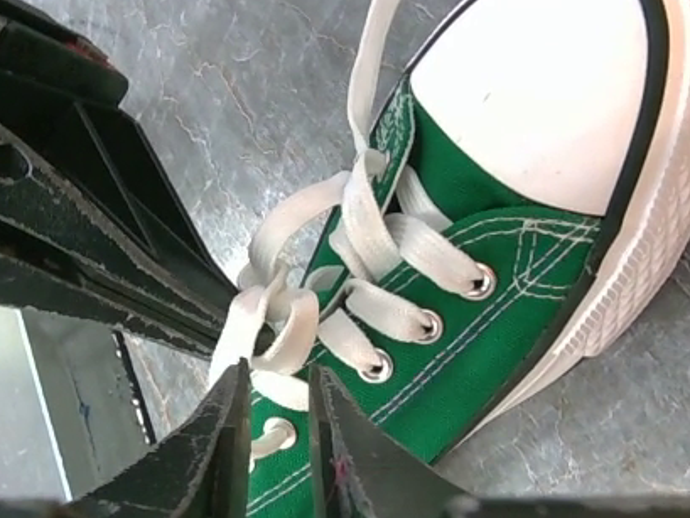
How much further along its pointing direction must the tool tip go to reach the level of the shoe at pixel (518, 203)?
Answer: About 3.1 centimeters
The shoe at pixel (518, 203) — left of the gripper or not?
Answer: No
